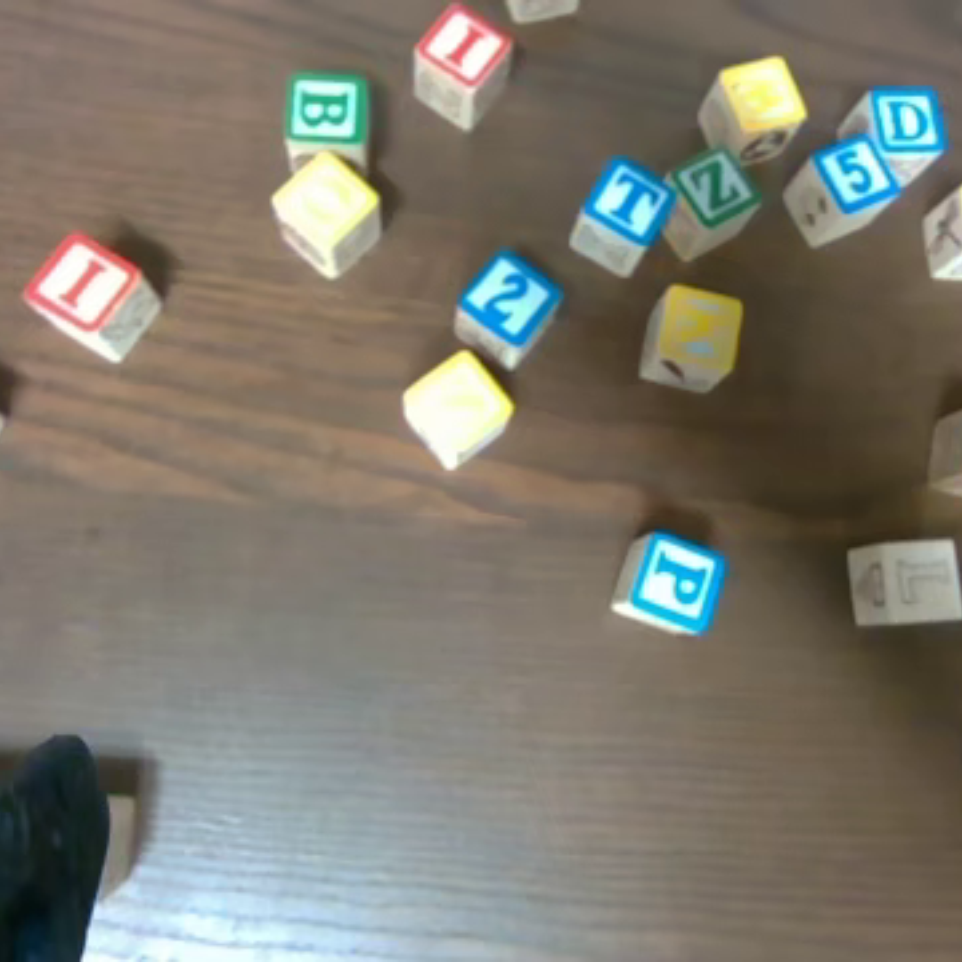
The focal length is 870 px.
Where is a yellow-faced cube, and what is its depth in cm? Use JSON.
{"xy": [327, 201], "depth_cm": 32.9}
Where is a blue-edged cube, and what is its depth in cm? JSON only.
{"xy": [672, 573], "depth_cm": 31.7}
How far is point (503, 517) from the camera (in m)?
0.346
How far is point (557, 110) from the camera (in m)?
0.383
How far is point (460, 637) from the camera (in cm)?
33.5
